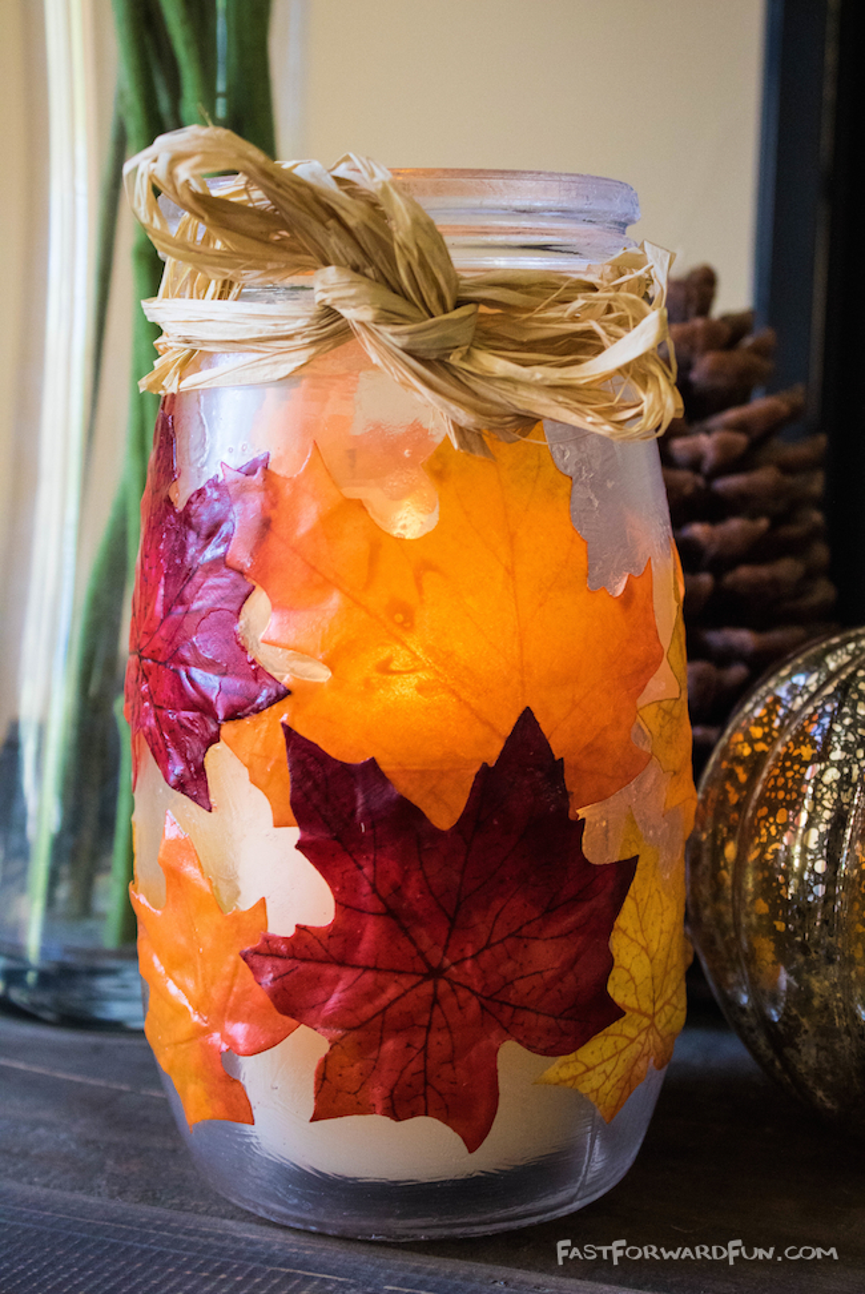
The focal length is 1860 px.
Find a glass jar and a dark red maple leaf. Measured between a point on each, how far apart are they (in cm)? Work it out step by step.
Glass jar: pixel (407, 779), depth ≈ 29.2 cm
Dark red maple leaf: pixel (445, 933), depth ≈ 29.4 cm
Gap in the image plane ≈ 2.5 cm
Depth gap = 29.4 − 29.2 = 0.2 cm
Total distance = √(gap in the image plane² + depth gap²) = √(2.5² + 0.2²) = 2.5 cm
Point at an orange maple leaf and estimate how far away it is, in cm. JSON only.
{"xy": [445, 631], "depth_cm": 29.3}
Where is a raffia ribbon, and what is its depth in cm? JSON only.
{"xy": [391, 298], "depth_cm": 28.4}
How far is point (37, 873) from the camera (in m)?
0.40
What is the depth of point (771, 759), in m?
0.35
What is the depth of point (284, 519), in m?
0.30
